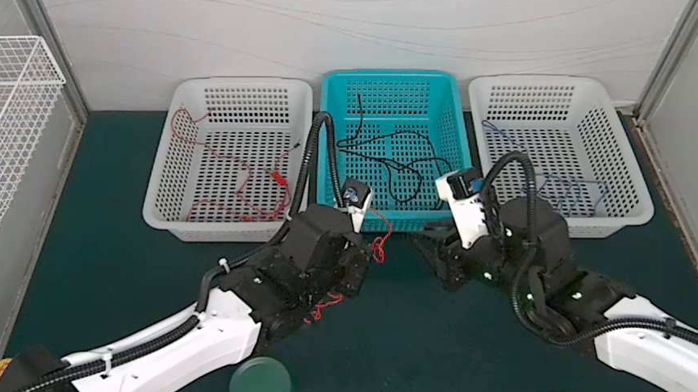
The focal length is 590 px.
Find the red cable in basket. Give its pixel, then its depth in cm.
(281, 180), 111.8 cm
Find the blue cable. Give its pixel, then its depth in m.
(599, 208), 1.075 m
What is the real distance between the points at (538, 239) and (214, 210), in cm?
64.3
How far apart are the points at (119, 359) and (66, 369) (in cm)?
3.8
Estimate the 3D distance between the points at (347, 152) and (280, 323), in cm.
61.3
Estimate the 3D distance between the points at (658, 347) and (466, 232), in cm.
24.3
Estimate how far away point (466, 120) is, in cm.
109.4
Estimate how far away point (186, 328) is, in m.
0.520
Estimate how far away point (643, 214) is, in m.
0.948
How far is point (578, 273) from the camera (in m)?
0.652
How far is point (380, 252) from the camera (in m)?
0.857
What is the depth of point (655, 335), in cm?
54.9
